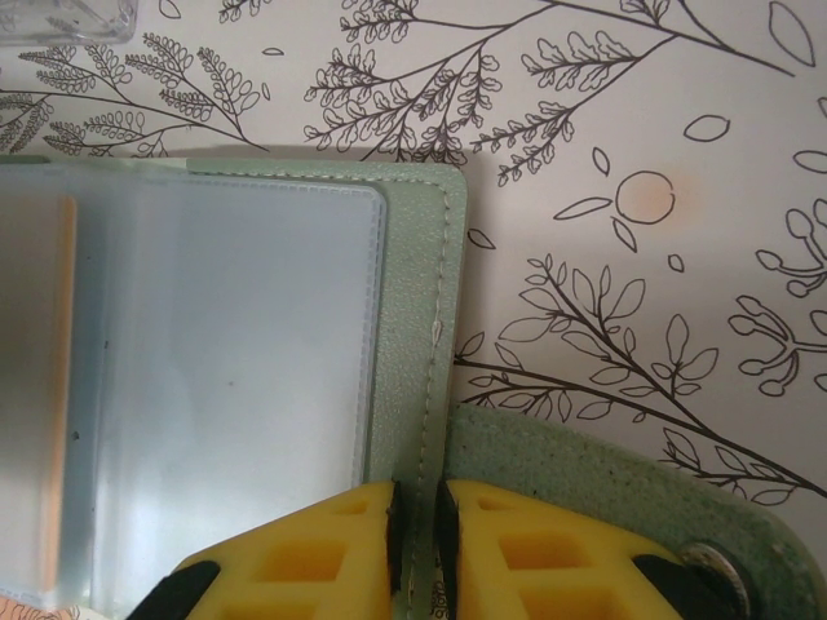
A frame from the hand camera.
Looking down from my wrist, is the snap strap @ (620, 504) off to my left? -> no
